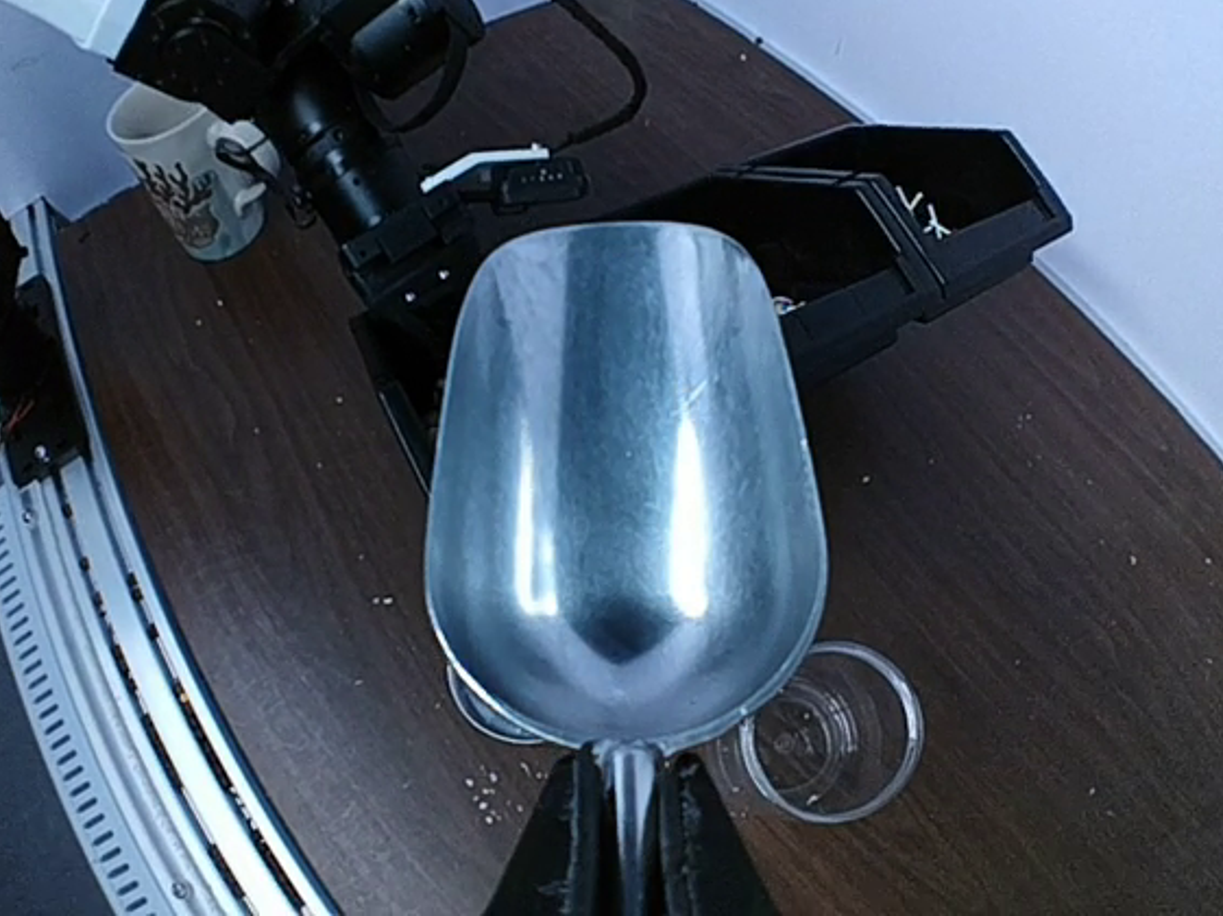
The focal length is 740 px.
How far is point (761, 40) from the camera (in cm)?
72.6
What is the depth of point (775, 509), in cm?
11.3
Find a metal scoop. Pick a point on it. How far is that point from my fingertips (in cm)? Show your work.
Where the fingertips would meet: pixel (631, 783), depth ≈ 9.2 cm
Metal scoop: pixel (624, 555), depth ≈ 12.1 cm
Forward = object depth - fingertip depth = 12.1 - 9.2 = 2.9 cm
Right of the fingertips ≈ -0.1 cm
Down from the fingertips ≈ -2.7 cm
Straight-line distance = sqrt(forward^2 + right^2 + down^2) = sqrt(2.9^2 + (-0.1)^2 + (-2.7)^2) = 4.0 cm
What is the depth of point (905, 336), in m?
0.528
